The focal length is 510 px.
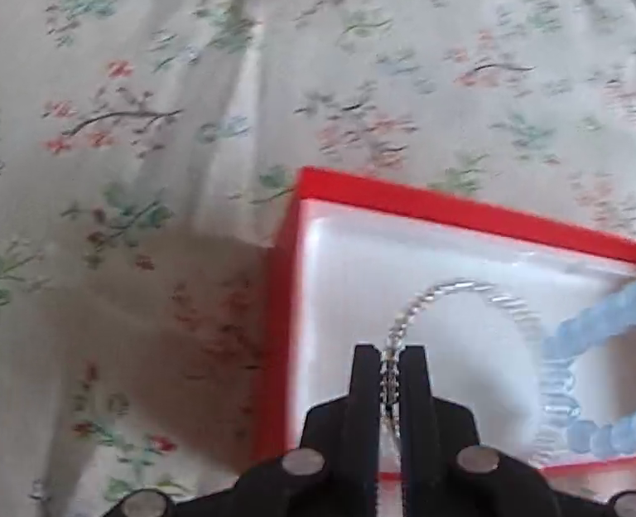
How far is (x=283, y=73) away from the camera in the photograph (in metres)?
0.231

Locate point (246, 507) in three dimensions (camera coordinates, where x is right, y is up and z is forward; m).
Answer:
(-0.012, -0.037, 0.070)

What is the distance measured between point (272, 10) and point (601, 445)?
0.808ft

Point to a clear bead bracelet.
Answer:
(467, 297)

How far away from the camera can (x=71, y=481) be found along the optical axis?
14.0cm

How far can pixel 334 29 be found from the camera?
0.251 meters

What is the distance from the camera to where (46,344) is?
156 millimetres

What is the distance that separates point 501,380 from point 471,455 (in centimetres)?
8.5

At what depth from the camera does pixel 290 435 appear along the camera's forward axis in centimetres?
12.2

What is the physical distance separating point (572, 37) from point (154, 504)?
363 mm

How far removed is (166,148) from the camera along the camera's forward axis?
0.661ft

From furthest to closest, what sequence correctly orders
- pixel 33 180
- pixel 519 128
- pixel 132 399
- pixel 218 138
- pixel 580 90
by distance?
pixel 580 90 > pixel 519 128 > pixel 218 138 > pixel 33 180 > pixel 132 399

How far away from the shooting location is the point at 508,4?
0.288 metres

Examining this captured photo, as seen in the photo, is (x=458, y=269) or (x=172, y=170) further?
(x=172, y=170)

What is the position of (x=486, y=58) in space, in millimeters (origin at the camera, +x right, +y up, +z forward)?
(98, 119, 274)

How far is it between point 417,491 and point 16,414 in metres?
0.137

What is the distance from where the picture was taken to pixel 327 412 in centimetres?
9.7

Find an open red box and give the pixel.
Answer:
[280, 342]

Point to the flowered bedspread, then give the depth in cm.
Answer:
[77,45], 20.7 cm
